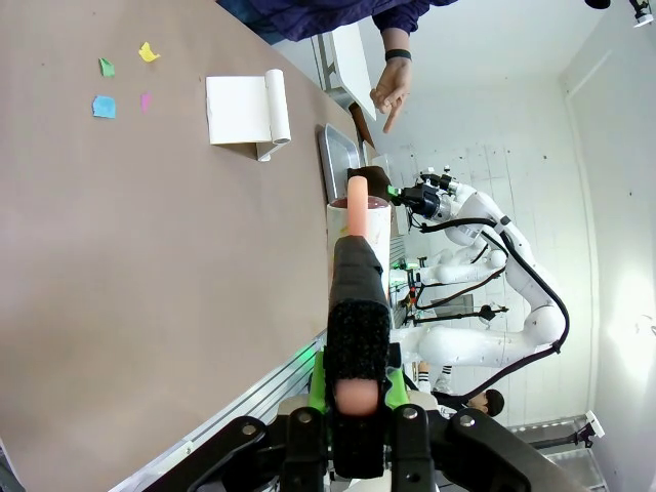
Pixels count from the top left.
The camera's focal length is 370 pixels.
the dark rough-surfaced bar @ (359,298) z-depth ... 10.7 cm
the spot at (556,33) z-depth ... 219.6 cm
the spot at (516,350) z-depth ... 85.8 cm
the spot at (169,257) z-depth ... 40.1 cm
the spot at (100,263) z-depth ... 31.6 cm
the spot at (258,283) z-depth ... 57.2 cm
